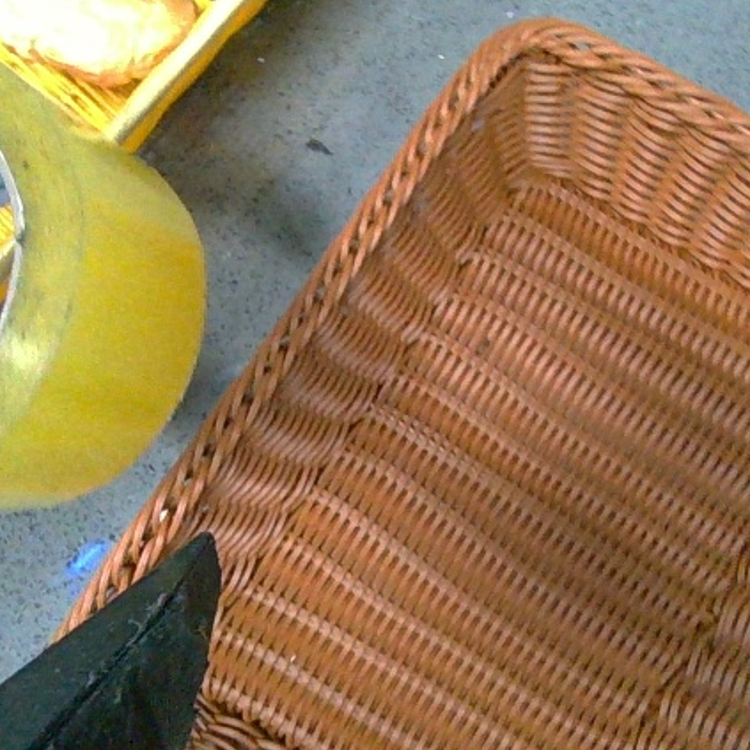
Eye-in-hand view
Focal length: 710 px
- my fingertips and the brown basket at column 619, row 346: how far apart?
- ~8.6 inches
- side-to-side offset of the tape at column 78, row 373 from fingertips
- left 3.4 inches
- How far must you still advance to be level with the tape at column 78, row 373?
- ~2.3 inches
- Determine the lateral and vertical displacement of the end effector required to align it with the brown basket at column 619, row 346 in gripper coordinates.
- right 2.7 inches, down 2.5 inches
